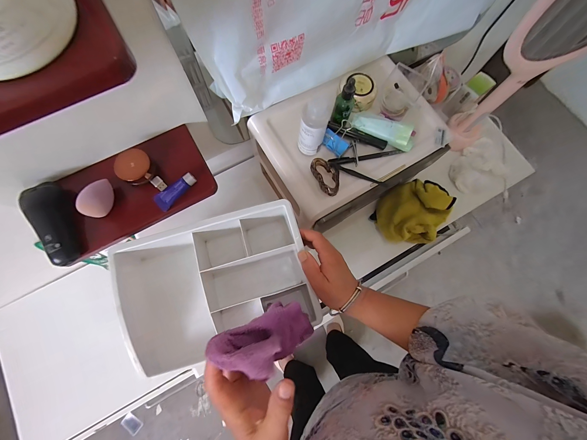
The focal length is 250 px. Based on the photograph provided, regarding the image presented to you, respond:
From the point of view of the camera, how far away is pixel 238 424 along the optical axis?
0.786ft

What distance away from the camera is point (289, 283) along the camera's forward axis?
42.3 centimetres

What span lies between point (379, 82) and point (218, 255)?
17.24 inches

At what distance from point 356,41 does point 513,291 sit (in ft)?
4.922

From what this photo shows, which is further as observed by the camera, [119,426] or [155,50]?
[119,426]

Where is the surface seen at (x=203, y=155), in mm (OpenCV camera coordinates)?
(-211, -152, 597)

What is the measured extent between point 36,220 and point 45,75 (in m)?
0.282

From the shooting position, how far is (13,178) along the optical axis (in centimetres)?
36.2

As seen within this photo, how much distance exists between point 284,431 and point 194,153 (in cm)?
38.4

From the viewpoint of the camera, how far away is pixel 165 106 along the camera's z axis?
37.4cm

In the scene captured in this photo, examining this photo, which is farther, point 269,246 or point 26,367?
point 26,367

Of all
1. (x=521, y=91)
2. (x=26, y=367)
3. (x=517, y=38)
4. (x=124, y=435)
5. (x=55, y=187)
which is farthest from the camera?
(x=521, y=91)

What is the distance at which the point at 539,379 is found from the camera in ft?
0.742

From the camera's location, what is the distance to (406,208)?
0.590 metres

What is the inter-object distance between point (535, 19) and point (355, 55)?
26.4 centimetres

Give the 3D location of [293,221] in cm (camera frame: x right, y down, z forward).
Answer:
(0.0, 0.3, 38.2)

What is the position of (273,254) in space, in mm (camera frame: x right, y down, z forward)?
(-34, 58, 429)

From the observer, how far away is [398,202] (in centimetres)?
59.9

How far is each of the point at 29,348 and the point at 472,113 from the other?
135.0cm

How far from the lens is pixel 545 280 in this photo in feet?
4.220

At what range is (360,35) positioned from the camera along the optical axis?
420 mm

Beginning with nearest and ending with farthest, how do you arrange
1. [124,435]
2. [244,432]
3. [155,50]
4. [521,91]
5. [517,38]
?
[244,432] → [155,50] → [517,38] → [124,435] → [521,91]

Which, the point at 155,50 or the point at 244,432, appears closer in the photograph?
the point at 244,432
